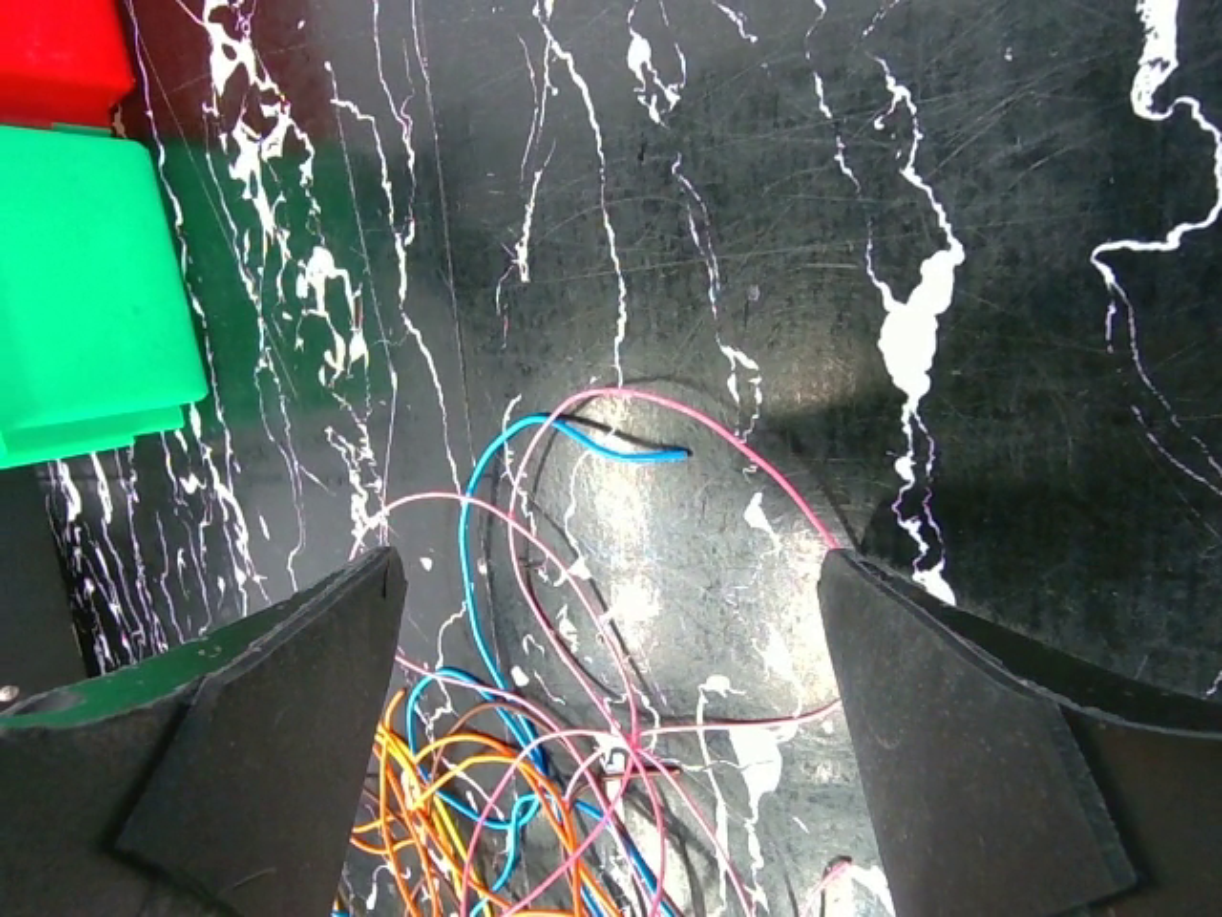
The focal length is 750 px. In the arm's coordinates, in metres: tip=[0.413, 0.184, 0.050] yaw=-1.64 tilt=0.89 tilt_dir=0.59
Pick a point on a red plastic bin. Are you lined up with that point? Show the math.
Red plastic bin: at (65, 67)
Spot straight below the gripper: (704, 521)
Offset right in the image ≈ -0.249 m
Offset up in the image ≈ 0.138 m
Image right, in the arm's axes = (cos(yaw), sin(yaw)) = (cos(-1.64), sin(-1.64)) = (-0.069, -0.998)
Image up, in the arm's axes = (-sin(yaw), cos(yaw)) = (0.998, -0.069)
Move = offset right × image right + offset up × image up = -0.249 × (-0.069, -0.998) + 0.138 × (0.998, -0.069) = (0.155, 0.239) m
Target = tip + move = (0.413, 0.184) + (0.155, 0.239) = (0.568, 0.423) m
Distance to move = √(0.155² + 0.239²) = 0.285 m
Lined up (within 0.02 m)? 0.285 ≥ 0.02, so no
